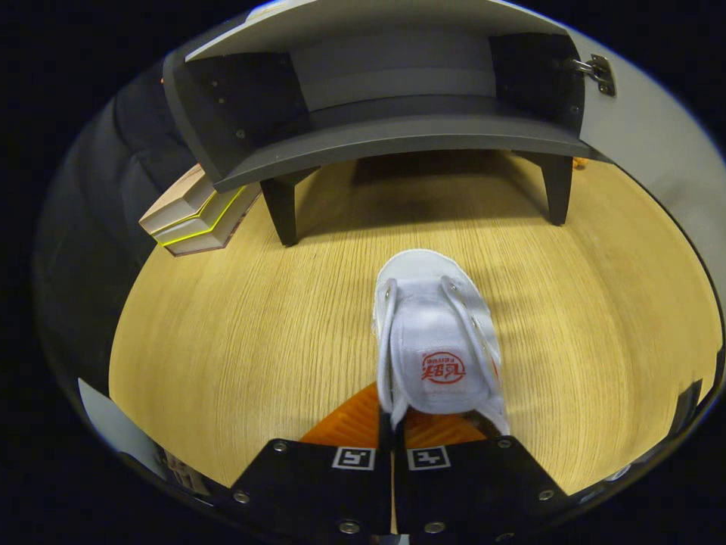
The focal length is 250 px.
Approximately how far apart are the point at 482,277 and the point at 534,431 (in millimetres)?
149

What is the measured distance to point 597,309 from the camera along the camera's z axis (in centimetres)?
13.7

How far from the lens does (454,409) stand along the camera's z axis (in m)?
0.10

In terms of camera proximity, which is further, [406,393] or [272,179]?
[272,179]

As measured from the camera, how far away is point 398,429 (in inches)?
3.45

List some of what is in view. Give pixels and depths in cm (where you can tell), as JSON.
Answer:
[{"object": "cabinet door", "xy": [662, 174]}, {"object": "wooden floor", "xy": [239, 325], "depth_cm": 22.2}, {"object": "white shoe", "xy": [436, 333], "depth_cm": 12.5}]

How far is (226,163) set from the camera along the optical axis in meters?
0.17

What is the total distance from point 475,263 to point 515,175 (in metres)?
0.20

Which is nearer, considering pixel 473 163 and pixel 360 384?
pixel 360 384

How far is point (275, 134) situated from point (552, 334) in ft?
1.18

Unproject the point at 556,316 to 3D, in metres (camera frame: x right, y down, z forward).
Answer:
(0.151, 0.038, 0.149)

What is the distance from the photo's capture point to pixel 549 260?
0.596 feet

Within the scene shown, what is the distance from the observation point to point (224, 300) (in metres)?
0.25

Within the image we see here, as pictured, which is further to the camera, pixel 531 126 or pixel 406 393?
pixel 531 126

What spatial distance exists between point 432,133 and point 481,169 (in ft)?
0.68

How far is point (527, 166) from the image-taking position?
287 millimetres

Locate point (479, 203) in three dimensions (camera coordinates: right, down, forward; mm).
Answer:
(132, -93, 252)

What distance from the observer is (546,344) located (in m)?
0.14
